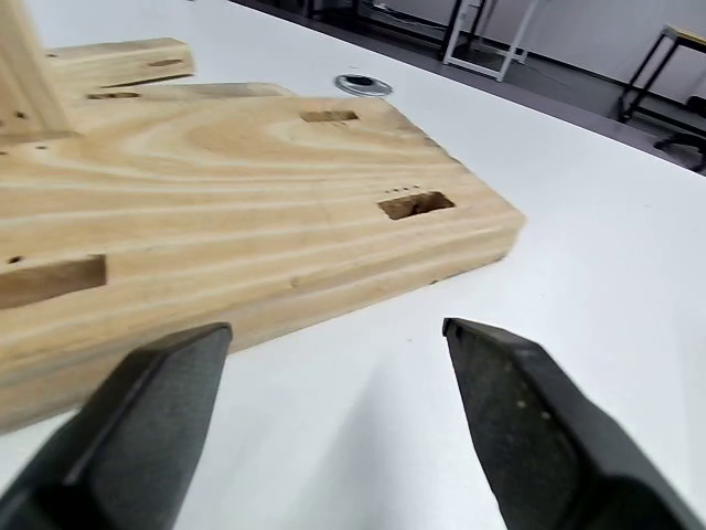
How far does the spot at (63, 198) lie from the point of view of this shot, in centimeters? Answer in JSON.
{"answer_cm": 12.5}

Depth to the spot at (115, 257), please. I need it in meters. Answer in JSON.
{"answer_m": 0.112}

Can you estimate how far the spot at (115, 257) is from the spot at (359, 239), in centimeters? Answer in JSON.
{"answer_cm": 8.7}

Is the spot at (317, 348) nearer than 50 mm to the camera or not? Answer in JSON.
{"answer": false}

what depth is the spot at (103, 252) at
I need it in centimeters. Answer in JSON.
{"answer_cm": 11.3}

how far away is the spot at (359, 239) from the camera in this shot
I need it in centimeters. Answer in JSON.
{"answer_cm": 13.9}

